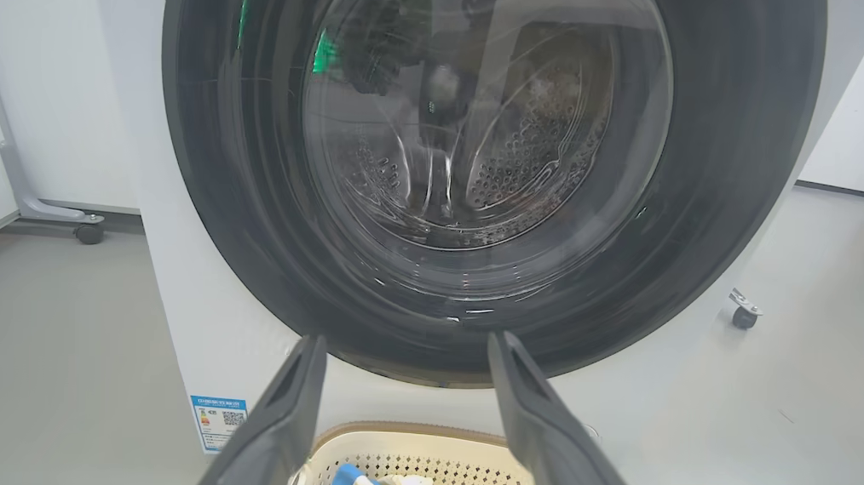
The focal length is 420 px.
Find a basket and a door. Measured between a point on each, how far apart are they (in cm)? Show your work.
Basket: pixel (399, 451), depth ≈ 47.3 cm
Door: pixel (730, 144), depth ≈ 29.5 cm
Offset in the image plane ≈ 37.7 cm
Depth offset = 47.3 − 29.5 = 17.8 cm
Straight-line distance = √(offset in the image plane² + depth offset²) = √(37.7² + 17.8²) = 41.7 cm
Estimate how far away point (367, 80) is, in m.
0.318
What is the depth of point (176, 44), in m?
0.265
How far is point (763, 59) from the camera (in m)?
0.264
